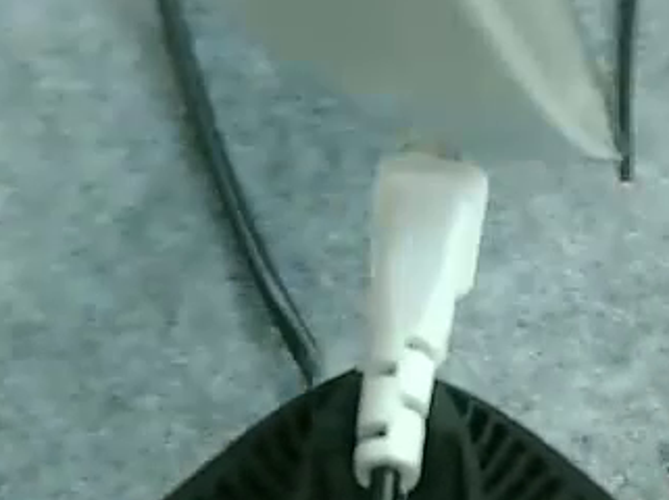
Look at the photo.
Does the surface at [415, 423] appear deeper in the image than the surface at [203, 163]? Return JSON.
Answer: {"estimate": false}
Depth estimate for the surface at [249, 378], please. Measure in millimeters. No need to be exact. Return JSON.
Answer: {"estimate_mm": 200}
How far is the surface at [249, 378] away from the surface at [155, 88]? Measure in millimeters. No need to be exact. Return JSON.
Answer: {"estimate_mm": 65}
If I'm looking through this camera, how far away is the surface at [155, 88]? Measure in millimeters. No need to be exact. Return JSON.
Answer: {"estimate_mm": 207}
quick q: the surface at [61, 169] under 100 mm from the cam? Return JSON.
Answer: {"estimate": false}
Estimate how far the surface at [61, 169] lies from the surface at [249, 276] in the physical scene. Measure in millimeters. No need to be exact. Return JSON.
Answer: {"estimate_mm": 44}
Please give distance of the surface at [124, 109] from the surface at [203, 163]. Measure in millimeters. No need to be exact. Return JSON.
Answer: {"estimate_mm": 20}
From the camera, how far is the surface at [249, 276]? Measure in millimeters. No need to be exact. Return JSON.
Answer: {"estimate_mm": 203}
